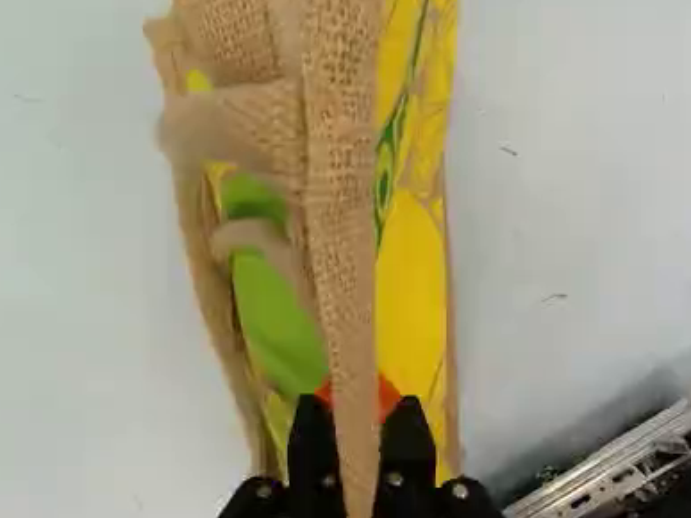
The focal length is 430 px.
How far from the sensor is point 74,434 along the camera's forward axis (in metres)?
0.437

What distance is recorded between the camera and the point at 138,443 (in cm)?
44.4

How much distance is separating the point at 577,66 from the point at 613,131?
69 millimetres

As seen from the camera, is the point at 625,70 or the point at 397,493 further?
the point at 625,70

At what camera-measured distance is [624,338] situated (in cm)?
45.8

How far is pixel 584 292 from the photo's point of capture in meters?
0.444

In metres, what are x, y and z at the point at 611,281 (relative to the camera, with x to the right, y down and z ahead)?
(0.282, 0.024, 0.444)

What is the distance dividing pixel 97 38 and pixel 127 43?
0.077ft

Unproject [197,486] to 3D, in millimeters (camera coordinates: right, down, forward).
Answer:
(-168, 257, 460)

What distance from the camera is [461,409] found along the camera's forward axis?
465 millimetres

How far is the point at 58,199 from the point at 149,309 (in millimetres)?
122

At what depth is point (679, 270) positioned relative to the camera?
44.7cm

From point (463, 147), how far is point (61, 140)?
13.80 inches

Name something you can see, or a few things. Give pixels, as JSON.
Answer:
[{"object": "burlap bag", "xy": [347, 231]}]

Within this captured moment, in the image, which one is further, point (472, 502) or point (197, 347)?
point (197, 347)

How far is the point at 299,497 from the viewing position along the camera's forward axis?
11.8 cm

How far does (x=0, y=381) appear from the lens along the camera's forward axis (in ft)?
1.378

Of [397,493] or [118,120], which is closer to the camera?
[397,493]
